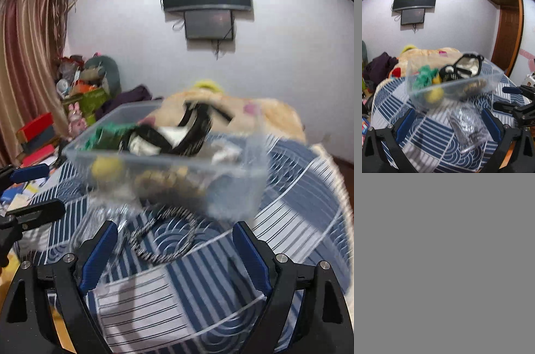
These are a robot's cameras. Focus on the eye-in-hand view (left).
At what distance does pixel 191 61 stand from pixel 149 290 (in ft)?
5.238

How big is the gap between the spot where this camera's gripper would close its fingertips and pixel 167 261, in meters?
0.041

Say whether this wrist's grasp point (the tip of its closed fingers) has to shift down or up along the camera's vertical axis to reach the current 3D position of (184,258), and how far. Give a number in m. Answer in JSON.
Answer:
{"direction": "down", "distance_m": 0.035}

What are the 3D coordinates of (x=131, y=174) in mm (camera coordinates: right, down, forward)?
(-49, -2, 175)

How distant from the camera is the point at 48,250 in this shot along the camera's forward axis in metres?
0.162

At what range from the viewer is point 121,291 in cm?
12.2

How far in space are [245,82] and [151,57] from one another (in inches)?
35.56

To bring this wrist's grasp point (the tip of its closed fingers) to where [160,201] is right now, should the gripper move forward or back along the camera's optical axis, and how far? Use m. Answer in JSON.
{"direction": "forward", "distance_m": 0.063}

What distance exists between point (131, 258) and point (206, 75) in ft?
5.061

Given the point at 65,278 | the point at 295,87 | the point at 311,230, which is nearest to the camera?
the point at 65,278

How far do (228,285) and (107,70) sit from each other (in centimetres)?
186.6

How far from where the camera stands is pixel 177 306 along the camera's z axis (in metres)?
0.107

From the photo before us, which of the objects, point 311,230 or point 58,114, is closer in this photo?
point 311,230

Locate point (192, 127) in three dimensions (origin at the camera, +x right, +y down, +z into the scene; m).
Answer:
(0.015, -0.047, 0.153)

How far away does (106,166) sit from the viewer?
0.592 feet

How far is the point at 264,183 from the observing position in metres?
0.114

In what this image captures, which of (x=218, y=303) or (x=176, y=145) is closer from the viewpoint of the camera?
(x=218, y=303)

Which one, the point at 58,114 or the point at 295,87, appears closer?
the point at 295,87

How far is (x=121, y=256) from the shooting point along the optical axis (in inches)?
5.99

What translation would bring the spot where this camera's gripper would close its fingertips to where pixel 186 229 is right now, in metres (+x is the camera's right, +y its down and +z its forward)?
(0.011, 0.014, 0.038)

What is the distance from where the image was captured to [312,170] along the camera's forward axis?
0.175 meters

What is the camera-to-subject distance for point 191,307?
10.5 cm

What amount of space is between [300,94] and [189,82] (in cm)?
104.8

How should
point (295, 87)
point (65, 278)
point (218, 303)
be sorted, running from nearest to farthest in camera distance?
1. point (65, 278)
2. point (218, 303)
3. point (295, 87)

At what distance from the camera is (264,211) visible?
0.168 meters

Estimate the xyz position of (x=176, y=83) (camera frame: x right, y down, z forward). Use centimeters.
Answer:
(-0.1, -89.0, 142.4)

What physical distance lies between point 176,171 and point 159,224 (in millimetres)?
67
